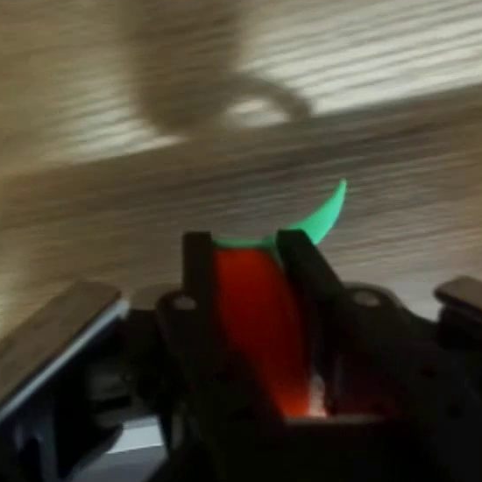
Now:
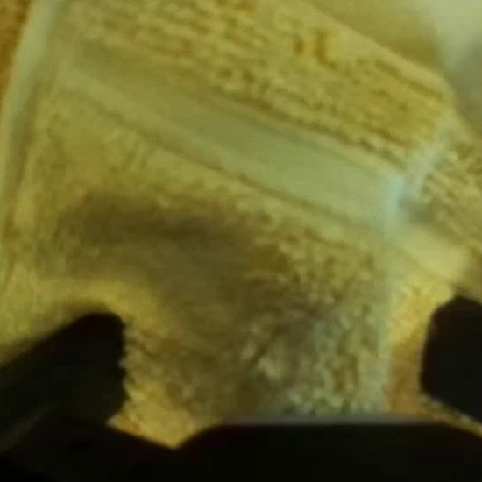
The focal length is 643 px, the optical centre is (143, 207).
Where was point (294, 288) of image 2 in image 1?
out of view
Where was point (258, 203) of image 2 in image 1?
out of view
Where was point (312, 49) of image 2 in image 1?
out of view
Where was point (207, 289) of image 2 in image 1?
out of view
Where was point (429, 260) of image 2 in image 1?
out of view
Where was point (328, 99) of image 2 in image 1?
out of view
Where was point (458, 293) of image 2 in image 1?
out of view
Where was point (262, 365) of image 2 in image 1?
out of view
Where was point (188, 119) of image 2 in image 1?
out of view
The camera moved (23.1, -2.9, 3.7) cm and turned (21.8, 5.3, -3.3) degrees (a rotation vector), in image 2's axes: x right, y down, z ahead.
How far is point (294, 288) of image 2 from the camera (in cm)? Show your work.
Same point in image 1: out of view, so can't triangulate
Estimated depth ≈ 12.5 cm
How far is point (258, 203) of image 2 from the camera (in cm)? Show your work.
Same point in image 1: out of view, so can't triangulate
Estimated depth ≈ 12.2 cm
